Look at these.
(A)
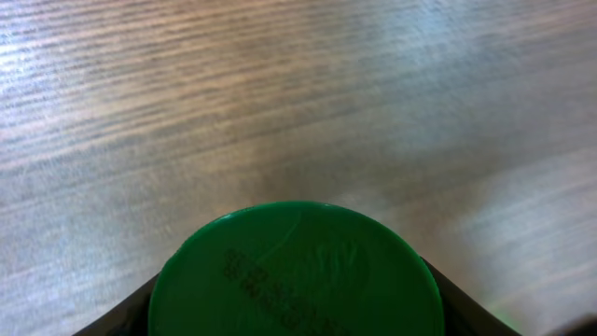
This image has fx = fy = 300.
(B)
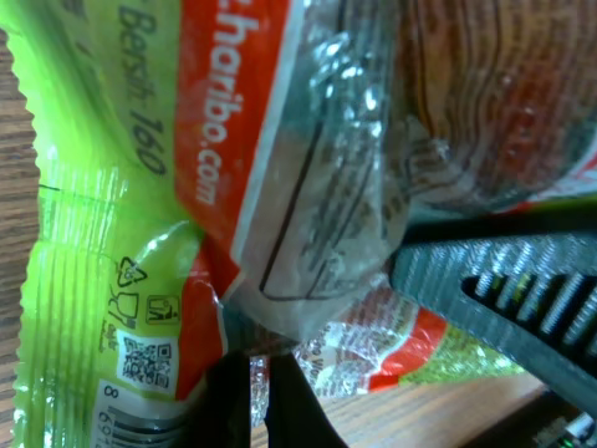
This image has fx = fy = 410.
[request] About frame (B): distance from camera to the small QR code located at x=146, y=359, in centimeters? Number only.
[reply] 7.6
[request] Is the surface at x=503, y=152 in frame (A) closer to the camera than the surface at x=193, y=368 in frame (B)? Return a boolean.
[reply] False
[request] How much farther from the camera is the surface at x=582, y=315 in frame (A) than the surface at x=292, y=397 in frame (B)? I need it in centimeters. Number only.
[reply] 27.5
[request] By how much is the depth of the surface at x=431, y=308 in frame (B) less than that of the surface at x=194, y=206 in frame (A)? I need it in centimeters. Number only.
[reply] 4.0
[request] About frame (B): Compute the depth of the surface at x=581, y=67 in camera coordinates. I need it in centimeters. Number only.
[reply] 7.0
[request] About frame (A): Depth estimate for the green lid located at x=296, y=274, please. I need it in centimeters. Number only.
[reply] 7.5
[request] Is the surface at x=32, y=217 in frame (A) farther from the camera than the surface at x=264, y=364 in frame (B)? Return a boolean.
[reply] True
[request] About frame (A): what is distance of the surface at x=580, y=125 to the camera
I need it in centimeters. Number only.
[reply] 20.8
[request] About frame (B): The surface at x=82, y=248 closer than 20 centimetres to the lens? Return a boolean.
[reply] True
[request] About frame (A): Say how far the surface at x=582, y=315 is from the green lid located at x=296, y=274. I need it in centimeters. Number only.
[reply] 44.4
